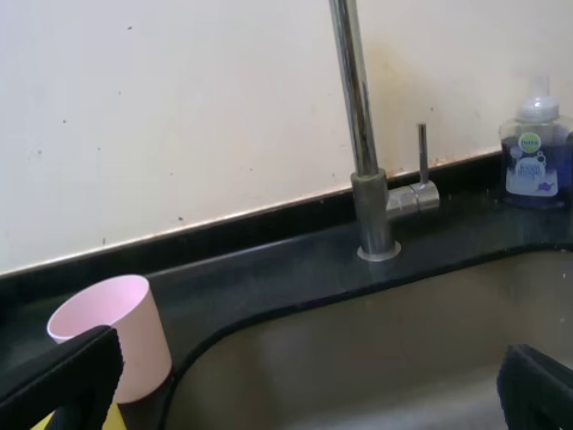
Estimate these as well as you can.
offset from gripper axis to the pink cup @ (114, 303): 6.8 inches to the left; 5.8 inches down.
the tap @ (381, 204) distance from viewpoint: 16.5 inches.
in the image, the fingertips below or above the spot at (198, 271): Below.
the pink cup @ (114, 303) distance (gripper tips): 11.6 inches.
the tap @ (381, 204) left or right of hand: Right.
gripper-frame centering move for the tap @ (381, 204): 2.8 inches to the right; 4.3 inches down.
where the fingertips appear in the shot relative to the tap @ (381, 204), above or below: Below.
